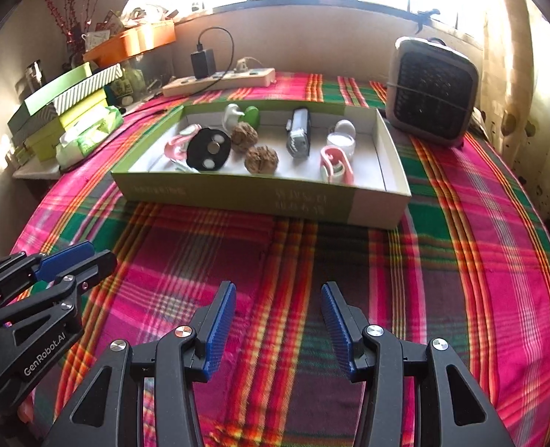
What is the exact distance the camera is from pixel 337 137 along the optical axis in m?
0.202

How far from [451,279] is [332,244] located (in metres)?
0.093

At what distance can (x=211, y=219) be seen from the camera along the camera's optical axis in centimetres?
16.8

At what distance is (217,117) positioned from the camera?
261 mm

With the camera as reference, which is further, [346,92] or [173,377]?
[346,92]

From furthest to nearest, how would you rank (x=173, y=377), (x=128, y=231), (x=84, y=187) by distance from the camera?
(x=84, y=187), (x=128, y=231), (x=173, y=377)

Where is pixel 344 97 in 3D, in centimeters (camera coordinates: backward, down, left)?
(-34.3, -22.2, -12.0)

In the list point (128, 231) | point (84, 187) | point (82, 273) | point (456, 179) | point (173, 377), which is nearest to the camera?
point (173, 377)

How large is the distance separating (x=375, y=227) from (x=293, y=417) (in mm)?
132

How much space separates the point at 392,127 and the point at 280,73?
0.340 m

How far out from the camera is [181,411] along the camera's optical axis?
0.040 metres

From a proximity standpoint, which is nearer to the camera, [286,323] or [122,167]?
[286,323]

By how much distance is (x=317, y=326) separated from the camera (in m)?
0.114

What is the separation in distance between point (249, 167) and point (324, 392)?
0.545 feet

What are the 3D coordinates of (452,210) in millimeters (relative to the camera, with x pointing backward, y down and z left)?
(-161, -13, -161)

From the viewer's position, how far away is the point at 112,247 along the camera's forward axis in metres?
0.157

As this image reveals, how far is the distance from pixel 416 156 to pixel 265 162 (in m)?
0.174

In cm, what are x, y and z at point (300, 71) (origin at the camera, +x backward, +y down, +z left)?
(-51.2, -40.6, -6.7)

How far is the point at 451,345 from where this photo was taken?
0.093 metres

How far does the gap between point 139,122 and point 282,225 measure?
14.24 inches

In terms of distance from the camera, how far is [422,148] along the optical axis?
22.5cm

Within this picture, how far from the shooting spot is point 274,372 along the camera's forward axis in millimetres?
99

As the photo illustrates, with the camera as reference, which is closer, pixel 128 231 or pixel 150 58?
pixel 128 231
